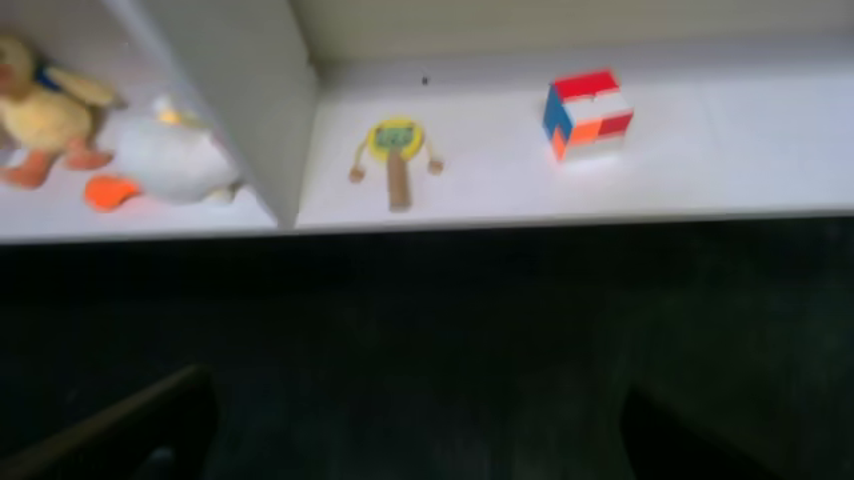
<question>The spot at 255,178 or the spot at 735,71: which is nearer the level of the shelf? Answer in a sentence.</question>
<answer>It's the spot at 735,71.</answer>
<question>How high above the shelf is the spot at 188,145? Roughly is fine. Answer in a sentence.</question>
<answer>Its height is 6cm.</answer>
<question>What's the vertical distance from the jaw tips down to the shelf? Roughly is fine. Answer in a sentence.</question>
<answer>The tips are 21cm up.</answer>
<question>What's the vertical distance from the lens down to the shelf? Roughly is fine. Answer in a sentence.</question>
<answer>The camera is at 31cm.</answer>
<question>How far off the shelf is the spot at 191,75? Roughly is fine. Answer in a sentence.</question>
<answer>It's 16cm up.</answer>
